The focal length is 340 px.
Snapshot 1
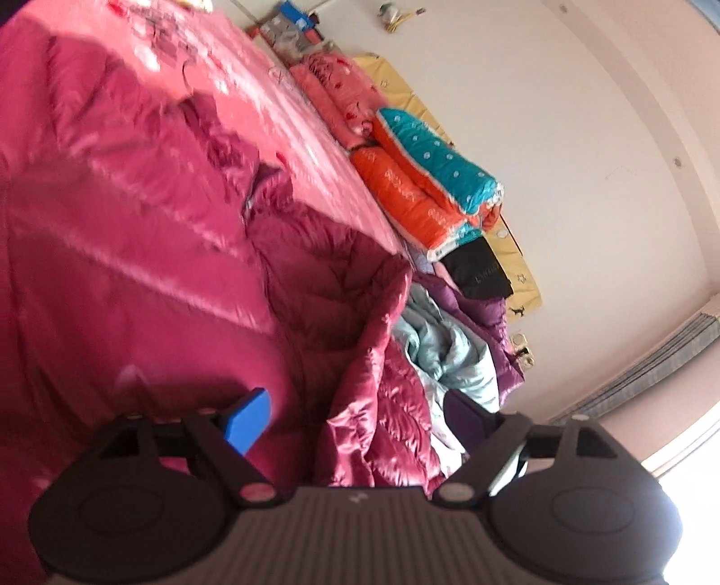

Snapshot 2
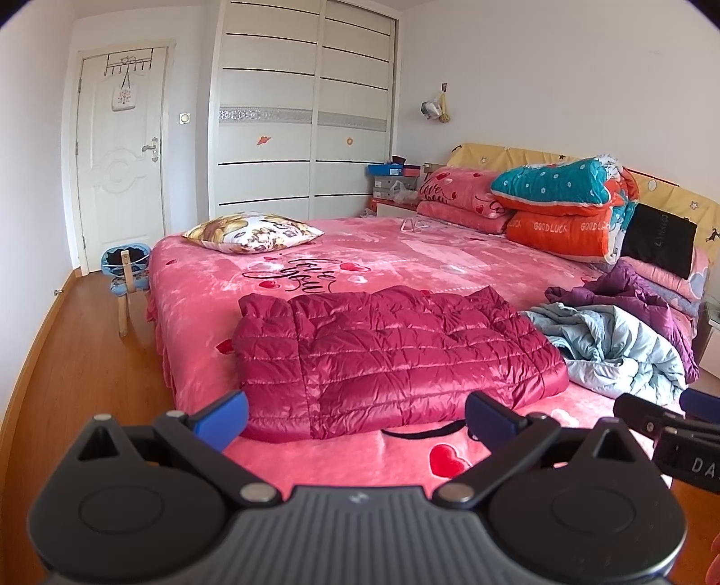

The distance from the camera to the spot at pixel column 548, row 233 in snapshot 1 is 1.8m.
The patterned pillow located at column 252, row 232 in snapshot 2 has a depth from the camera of 1.0m.
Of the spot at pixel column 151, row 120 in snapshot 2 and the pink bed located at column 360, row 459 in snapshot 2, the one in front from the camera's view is the pink bed located at column 360, row 459 in snapshot 2.
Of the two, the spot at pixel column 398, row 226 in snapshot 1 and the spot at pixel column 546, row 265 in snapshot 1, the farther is the spot at pixel column 546, row 265 in snapshot 1.
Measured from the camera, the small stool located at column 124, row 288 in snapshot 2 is 1.3m away.
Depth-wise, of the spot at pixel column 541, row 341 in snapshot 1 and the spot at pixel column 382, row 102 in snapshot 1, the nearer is the spot at pixel column 382, row 102 in snapshot 1.
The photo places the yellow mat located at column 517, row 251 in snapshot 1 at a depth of 1.7m.
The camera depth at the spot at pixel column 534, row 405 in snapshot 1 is 1.9m.
